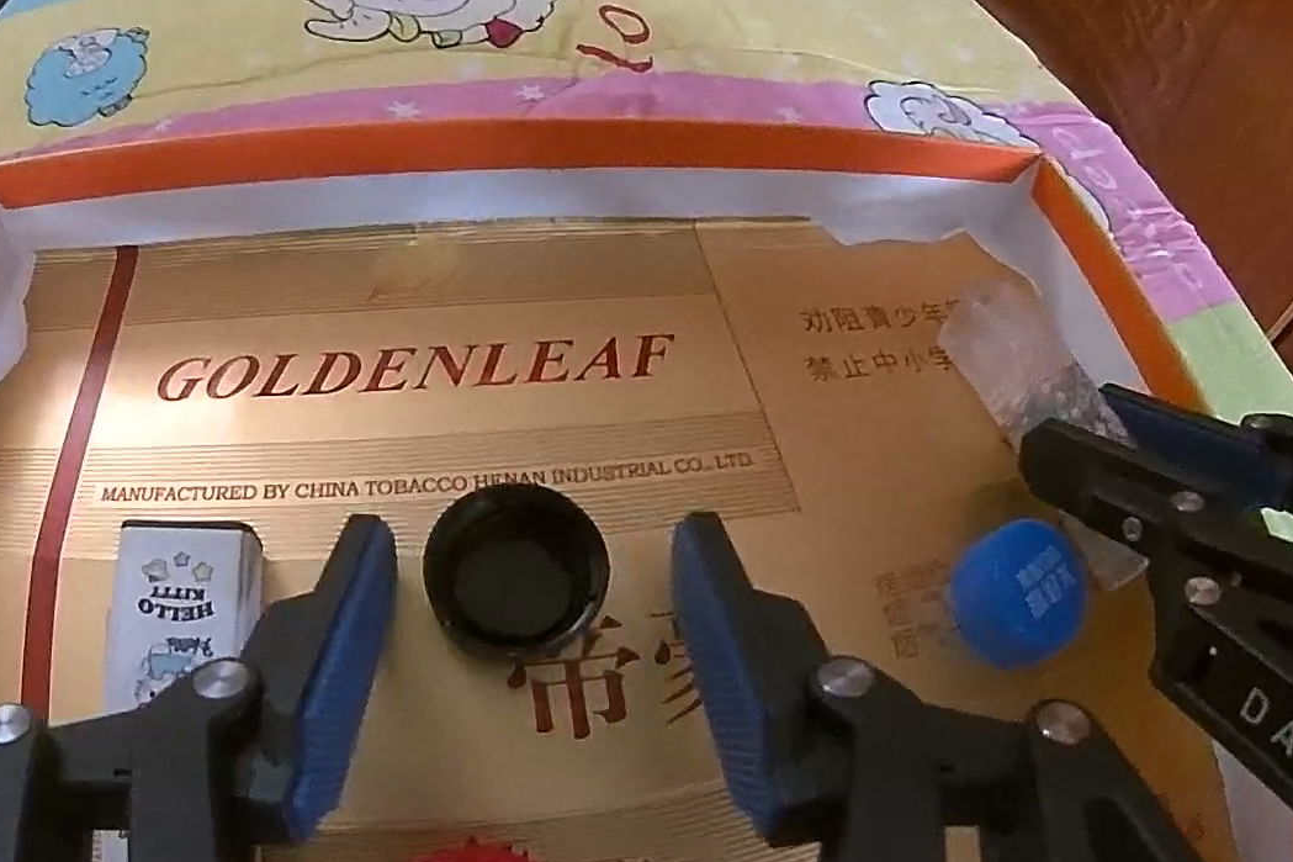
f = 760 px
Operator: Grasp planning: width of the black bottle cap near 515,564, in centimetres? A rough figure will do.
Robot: 3 centimetres
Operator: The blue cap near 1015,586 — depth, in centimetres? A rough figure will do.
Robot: 12 centimetres
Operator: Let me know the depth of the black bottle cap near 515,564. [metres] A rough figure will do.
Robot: 0.12 metres
